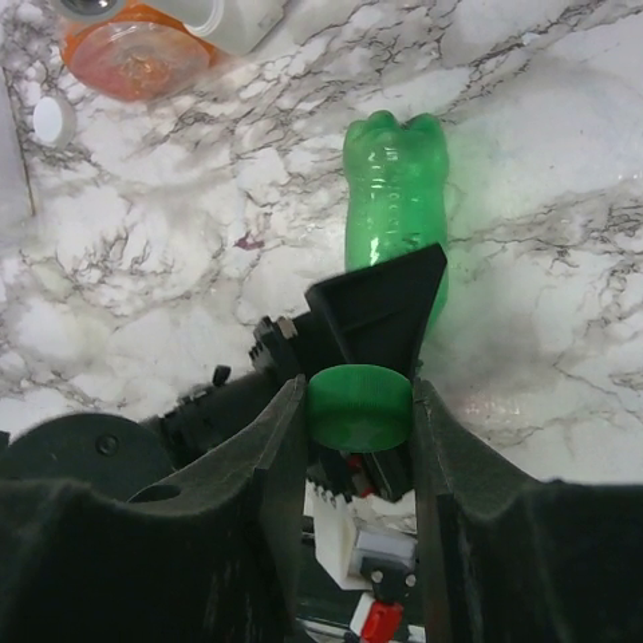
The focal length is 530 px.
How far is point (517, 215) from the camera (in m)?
0.313
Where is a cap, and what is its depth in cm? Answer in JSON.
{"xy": [358, 402], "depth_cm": 13.4}
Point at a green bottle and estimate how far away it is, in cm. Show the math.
Pixel: (397, 164)
Edges: (349, 191), (442, 188)
Apparent size = √((442 − 349)² + (191 − 188)²) = 93 px
True size ≈ 5.3 cm
Depth = focal length × true size / apparent size = 530 × 5.3 / 93 = 30.2 cm
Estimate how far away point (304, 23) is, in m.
0.354
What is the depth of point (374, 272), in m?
0.249
